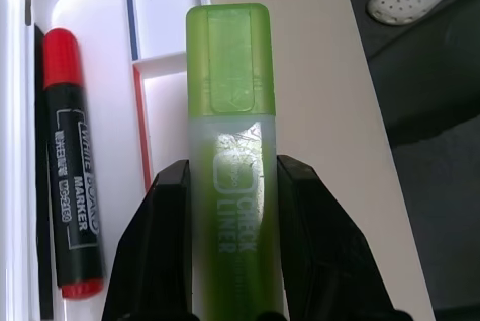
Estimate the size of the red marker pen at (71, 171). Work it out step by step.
Physical span ≈ 12.3 cm
Opposite edges: (60, 29), (81, 298)
Span in pixels = √((81 - 60)² + (298 - 29)²) = 270 px
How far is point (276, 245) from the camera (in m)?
0.105
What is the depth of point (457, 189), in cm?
86.9
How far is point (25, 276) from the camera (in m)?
0.159
